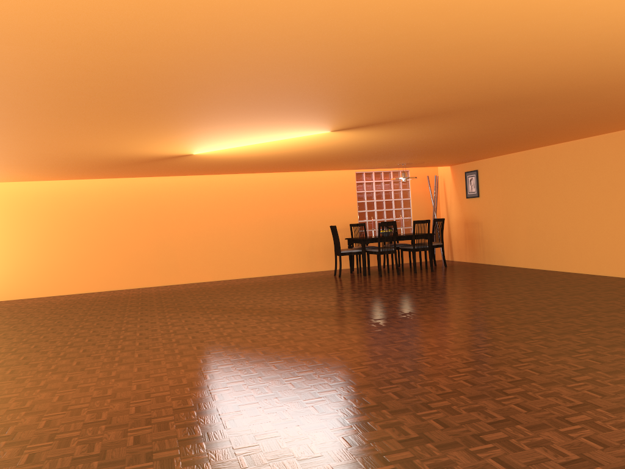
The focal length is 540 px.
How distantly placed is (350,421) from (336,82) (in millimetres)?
1903

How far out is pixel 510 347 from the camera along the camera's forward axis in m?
3.54

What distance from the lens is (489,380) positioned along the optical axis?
2879 mm

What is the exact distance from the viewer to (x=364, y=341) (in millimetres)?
3976

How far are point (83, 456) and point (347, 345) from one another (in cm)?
202

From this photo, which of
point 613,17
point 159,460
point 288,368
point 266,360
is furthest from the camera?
point 266,360

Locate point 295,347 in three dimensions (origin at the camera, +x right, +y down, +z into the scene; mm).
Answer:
(-121, 816, 3902)

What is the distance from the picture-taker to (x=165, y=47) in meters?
2.39

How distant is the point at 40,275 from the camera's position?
8184 mm

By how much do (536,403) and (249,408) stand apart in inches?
53.7

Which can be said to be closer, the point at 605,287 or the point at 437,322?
the point at 437,322

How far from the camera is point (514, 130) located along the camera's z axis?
5.69 metres

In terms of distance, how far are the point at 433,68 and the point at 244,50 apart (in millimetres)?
1124

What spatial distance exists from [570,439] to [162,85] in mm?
2627

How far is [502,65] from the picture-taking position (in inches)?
120

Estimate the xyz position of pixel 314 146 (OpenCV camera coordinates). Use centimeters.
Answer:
(2, -97, 593)

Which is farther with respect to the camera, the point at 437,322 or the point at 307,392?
the point at 437,322

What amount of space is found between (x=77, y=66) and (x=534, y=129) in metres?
4.70

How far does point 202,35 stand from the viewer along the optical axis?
7.44ft

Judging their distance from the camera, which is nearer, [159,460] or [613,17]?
[159,460]

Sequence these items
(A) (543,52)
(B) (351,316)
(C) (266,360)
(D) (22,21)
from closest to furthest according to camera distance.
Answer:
(D) (22,21), (A) (543,52), (C) (266,360), (B) (351,316)

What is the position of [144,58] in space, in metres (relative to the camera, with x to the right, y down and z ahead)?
(-0.79, -0.82, 2.53)

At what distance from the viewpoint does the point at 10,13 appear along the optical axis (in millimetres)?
1925
